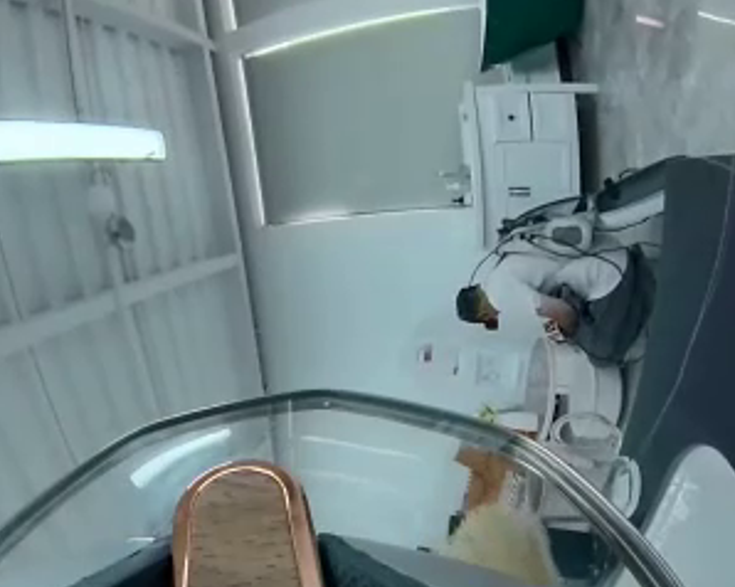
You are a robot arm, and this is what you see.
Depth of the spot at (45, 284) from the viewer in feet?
4.9 feet
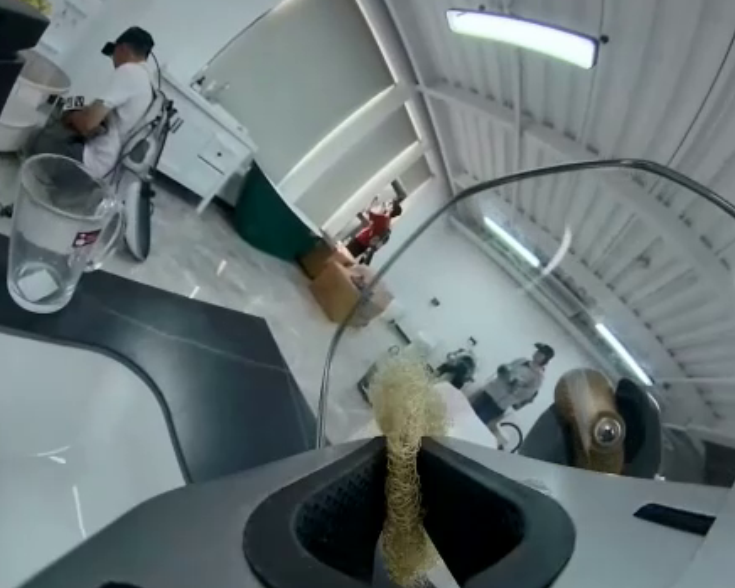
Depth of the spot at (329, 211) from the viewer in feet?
12.3 feet
